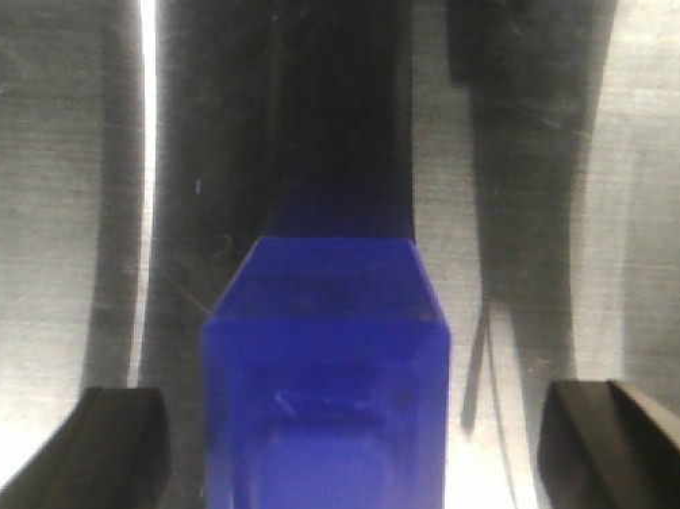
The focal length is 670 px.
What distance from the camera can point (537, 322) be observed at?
0.626ft

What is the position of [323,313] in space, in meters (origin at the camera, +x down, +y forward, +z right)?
(0.011, 0.125, -0.003)

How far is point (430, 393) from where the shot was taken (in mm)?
121

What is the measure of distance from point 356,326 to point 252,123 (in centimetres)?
8.1

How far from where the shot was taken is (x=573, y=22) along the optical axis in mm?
173

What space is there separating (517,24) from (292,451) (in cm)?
12.3

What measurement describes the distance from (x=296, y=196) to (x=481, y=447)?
92 millimetres

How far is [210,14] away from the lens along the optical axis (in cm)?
17.5

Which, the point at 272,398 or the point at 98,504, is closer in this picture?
the point at 98,504

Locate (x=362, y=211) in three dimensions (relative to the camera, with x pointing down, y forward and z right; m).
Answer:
(-0.012, 0.185, 0.006)

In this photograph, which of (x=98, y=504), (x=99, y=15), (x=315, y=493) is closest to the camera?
(x=98, y=504)

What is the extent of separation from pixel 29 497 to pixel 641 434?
8.0 centimetres

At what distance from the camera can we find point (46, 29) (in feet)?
0.58

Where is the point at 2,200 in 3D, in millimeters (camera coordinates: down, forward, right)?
(-15, 187, -92)

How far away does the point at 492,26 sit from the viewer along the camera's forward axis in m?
0.17

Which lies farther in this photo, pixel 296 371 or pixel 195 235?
pixel 195 235

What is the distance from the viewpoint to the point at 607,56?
17.5 centimetres

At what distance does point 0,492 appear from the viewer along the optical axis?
3.31 inches

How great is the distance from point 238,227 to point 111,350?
0.171 feet

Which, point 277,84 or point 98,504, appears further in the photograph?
point 277,84

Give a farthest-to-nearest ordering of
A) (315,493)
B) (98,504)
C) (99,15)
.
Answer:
(99,15) > (315,493) > (98,504)

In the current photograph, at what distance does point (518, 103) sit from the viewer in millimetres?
178
